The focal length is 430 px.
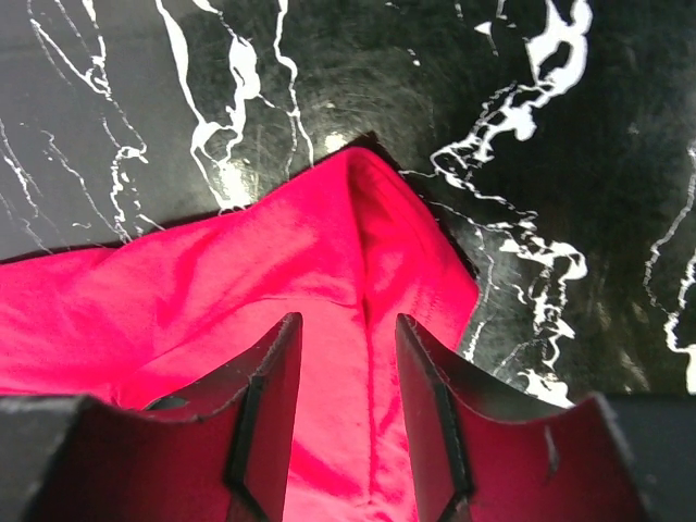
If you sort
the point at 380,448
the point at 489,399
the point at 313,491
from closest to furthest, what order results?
the point at 489,399
the point at 380,448
the point at 313,491

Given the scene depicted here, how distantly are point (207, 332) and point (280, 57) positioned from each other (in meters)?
0.144

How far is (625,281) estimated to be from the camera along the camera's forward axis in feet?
0.501

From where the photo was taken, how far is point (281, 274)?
0.625 ft

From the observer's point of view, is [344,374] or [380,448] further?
[380,448]

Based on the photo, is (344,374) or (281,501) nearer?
(281,501)

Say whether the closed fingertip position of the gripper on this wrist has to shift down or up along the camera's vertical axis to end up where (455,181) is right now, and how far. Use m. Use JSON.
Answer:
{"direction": "up", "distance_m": 0.050}

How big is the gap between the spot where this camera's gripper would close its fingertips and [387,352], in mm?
62

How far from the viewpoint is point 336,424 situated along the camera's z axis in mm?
241

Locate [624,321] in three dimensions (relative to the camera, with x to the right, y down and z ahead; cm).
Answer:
(10.4, 2.1, 16.1)

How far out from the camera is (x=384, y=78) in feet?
0.470

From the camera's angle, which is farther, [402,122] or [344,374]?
[344,374]

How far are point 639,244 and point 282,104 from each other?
137 millimetres

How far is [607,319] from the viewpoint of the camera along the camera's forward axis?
163 millimetres

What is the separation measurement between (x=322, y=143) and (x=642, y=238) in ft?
0.386

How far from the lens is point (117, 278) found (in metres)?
0.230

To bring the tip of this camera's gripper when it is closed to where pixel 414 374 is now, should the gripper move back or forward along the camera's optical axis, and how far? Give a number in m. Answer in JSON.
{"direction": "back", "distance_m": 0.047}

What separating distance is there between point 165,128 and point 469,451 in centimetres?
17.8

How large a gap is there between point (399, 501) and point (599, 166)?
8.55 inches

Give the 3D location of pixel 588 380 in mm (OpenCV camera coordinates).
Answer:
(101, 49, 179)

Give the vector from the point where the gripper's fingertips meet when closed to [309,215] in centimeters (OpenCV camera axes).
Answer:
(-1.5, -3.9, 1.9)

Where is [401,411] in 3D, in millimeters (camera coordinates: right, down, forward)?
(26, 76, 220)

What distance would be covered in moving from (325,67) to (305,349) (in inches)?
5.18

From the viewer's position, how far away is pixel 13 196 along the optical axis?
237 millimetres

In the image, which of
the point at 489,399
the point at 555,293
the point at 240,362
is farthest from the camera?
the point at 555,293

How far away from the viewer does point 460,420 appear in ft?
0.209

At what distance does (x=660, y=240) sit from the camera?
0.465ft
